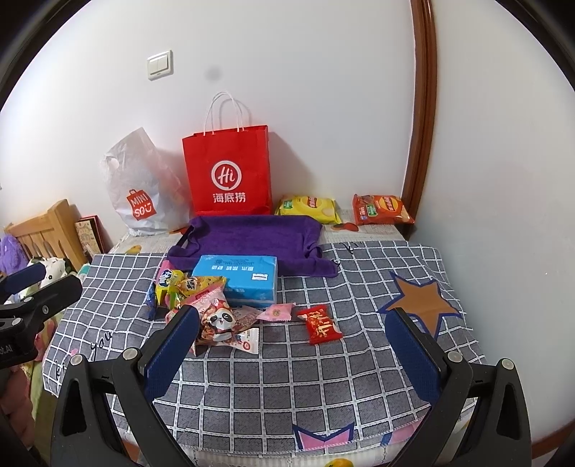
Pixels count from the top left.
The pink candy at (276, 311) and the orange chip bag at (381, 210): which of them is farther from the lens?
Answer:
orange chip bag
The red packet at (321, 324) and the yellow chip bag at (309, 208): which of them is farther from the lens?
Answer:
yellow chip bag
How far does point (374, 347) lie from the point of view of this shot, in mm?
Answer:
301
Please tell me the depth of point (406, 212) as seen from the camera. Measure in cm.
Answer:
64.1
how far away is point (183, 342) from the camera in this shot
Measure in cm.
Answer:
8.5
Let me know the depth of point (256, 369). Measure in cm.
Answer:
27.9
